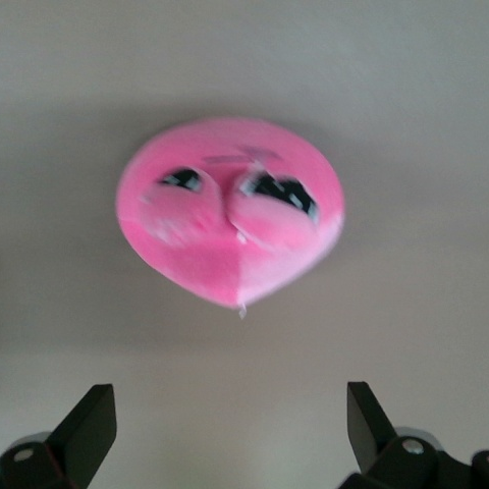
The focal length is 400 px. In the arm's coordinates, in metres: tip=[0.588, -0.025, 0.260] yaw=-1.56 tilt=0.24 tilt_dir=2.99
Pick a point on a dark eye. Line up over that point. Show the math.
Dark eye: at (287, 191)
Spot straight below the gripper: (246, 270)
Error right in the picture ≈ 0.028 m
Error up in the picture ≈ 0.057 m
Picture right, in the arm's axes = (cos(yaw), sin(yaw)) = (cos(-1.56), sin(-1.56)) = (0.011, -1.000)
Picture up, in the arm's axes = (-sin(yaw), cos(yaw)) = (1.000, 0.011)
Move = error right × picture right + error up × picture up = 0.028 × (0.011, -1.000) + 0.057 × (1.000, 0.011) = (0.057, -0.027) m
Target = tip + move = (0.588, -0.025) + (0.057, -0.027) = (0.645, -0.052) m
Distance to move = √(0.057² + (-0.027)²) = 0.063 m
Lined up before moving (within 0.02 m)? 0.063 ≥ 0.02, so no
